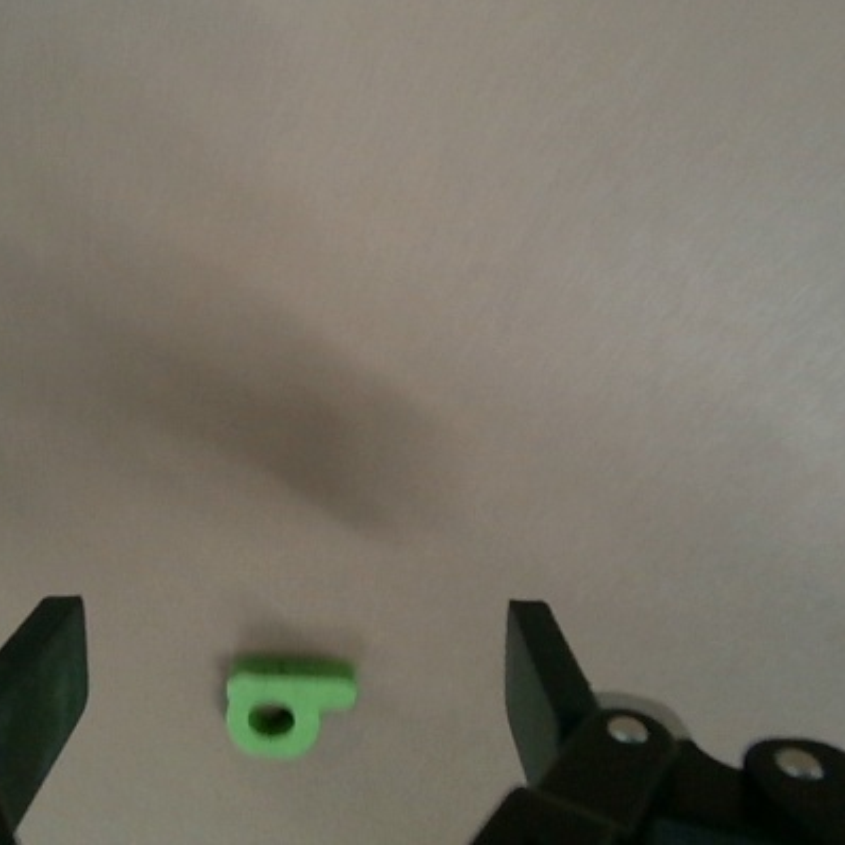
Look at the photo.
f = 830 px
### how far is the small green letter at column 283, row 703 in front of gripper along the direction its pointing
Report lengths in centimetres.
4

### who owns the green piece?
can't tell from the photo

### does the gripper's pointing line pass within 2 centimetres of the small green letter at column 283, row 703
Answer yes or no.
No

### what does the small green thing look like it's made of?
foam or plastic, it seems

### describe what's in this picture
a small green piece with a round hole in it, shaped like a letter, lies on a plain greyish-beige surface between the dark fingers of a gripper.

